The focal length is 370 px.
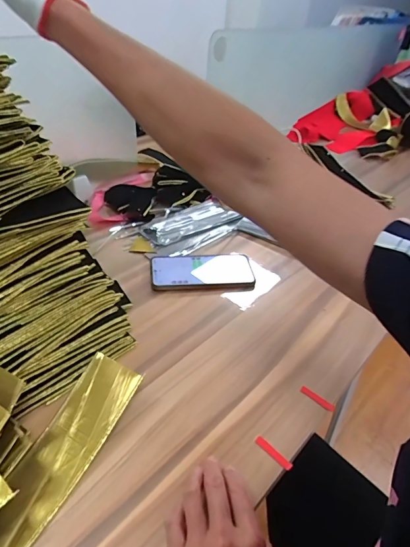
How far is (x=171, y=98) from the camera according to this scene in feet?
0.954

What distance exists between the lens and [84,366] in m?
0.441

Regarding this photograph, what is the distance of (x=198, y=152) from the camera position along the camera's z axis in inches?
11.70

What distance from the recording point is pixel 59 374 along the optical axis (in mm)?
431

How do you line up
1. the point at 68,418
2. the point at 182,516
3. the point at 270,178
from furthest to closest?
the point at 68,418 → the point at 182,516 → the point at 270,178

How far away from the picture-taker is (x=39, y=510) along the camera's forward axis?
330mm

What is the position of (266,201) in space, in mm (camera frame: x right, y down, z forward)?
(47, -55, 283)

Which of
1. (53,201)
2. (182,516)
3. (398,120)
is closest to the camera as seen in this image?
(182,516)

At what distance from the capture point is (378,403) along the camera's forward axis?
1.363 meters

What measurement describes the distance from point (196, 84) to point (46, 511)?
15.18 inches

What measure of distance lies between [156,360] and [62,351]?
0.380ft

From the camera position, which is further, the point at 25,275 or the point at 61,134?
the point at 61,134

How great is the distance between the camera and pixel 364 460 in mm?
1297

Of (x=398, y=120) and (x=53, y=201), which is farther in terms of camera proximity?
(x=398, y=120)

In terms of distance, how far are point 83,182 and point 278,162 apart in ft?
1.820

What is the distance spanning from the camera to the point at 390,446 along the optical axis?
1321mm

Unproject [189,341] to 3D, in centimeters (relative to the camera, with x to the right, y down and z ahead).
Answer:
(-2.1, 9.4, 51.0)

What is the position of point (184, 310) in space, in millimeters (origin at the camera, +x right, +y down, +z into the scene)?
(-30, 55, 545)

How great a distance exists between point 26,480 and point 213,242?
461 mm

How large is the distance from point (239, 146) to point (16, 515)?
0.368 m

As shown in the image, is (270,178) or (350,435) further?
(350,435)

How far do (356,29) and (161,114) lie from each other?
144.1cm

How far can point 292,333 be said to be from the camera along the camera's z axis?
1.743 feet
